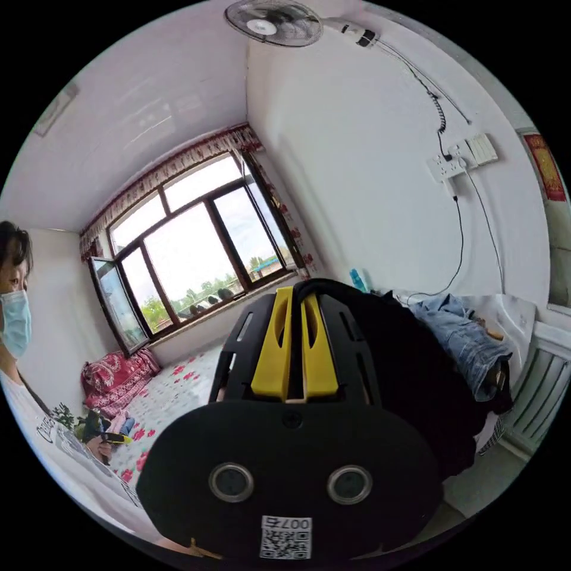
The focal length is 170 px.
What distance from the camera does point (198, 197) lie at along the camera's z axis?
2.194 meters

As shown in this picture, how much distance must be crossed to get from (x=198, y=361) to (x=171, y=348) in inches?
26.32

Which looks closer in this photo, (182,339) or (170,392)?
(170,392)

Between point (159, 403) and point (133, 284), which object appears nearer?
point (159, 403)

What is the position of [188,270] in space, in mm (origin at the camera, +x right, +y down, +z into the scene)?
(-1524, -332, 2416)

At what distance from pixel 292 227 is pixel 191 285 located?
1820 millimetres

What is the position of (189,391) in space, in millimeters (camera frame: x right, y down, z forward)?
(-960, 1017, 1372)

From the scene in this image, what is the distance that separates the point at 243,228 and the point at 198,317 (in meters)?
1.587

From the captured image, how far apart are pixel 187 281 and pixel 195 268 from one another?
26.3 centimetres

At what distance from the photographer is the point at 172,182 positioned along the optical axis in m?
2.012

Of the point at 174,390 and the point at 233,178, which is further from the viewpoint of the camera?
the point at 233,178

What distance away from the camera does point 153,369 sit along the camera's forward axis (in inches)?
77.94

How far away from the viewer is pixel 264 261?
263.6 cm

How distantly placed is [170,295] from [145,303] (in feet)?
1.793

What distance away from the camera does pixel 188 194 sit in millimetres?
2147

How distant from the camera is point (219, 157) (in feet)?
6.609

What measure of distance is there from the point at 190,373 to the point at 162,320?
1.278 meters

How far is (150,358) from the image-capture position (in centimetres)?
204.2

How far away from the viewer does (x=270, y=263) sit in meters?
2.660

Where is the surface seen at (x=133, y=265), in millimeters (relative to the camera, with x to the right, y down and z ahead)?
(-2592, -441, 2181)

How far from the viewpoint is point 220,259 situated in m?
2.506
